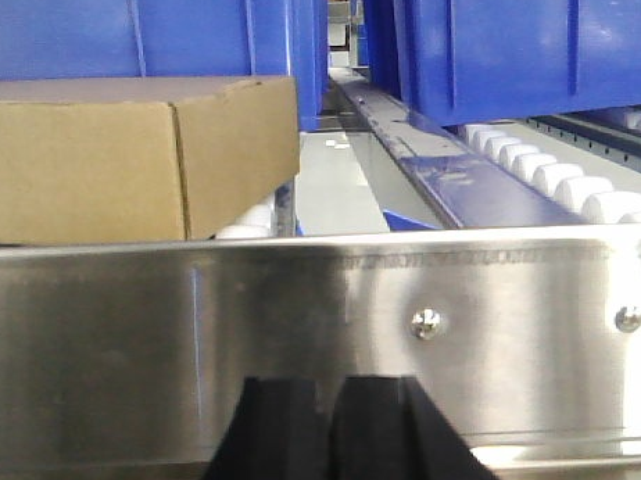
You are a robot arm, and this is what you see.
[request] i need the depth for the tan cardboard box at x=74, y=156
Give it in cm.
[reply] 23.6 centimetres
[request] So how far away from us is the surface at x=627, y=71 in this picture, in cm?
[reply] 57.0 centimetres
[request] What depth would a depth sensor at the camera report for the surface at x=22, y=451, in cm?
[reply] 19.9 centimetres
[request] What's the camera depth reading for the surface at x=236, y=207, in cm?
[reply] 29.4 centimetres
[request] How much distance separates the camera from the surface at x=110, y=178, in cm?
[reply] 23.4 centimetres
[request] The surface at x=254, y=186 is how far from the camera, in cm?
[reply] 32.3 centimetres
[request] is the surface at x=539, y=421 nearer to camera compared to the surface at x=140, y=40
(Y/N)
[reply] Y
